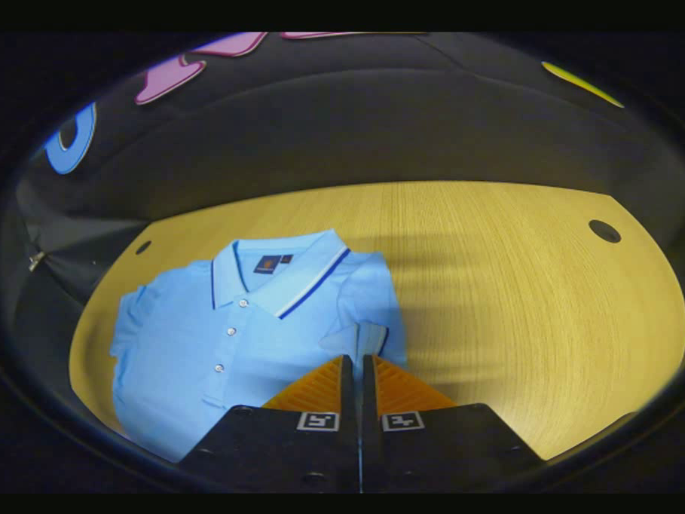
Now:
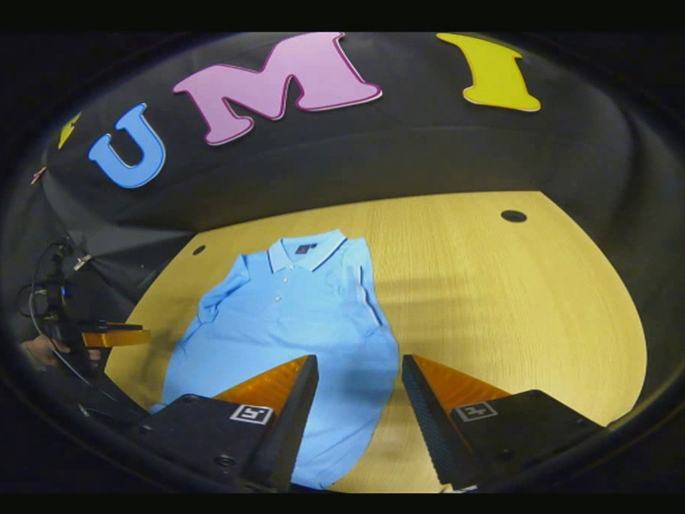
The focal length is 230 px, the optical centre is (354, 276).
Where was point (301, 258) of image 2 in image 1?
[264, 281]
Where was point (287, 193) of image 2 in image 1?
[252, 163]
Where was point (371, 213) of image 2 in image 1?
[390, 200]
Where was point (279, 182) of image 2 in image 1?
[239, 147]
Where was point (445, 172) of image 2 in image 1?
[509, 151]
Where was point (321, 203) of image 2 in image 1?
[306, 179]
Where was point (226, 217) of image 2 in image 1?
[178, 202]
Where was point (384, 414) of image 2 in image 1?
out of view
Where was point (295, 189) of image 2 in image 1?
[264, 157]
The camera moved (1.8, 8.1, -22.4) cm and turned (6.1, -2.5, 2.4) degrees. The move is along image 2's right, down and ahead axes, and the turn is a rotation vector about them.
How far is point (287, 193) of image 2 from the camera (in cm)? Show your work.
Match in image 1: (252, 163)
Lens distortion: too large to triangulate
Estimated depth ≈ 54.8 cm
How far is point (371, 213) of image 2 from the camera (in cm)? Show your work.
Match in image 1: (390, 200)
Lens distortion: too large to triangulate
Estimated depth ≈ 52.2 cm
